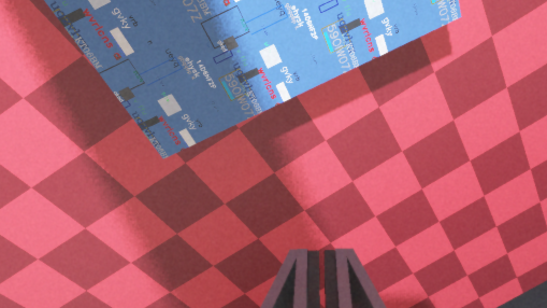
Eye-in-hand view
What side-to-side motion aligns the claw with the book near (233, 12)? Roughly is fine. -> Left: 4 cm.
If the hand keeps moving straight where it points, how far until the fingertips are level with the book near (233, 12)? Roughly is fine. -> 17 cm.
Lateral offset, tool tip to the spot at pixel (510, 209)? Roughly is fine. -> Right: 18 cm.
Forward gap along the approach axis between gripper tips and the spot at pixel (5, 242)? Roughly is fine. -> 16 cm.
Should the TCP slide left or right to align with the spot at pixel (5, 242)? -> Left.
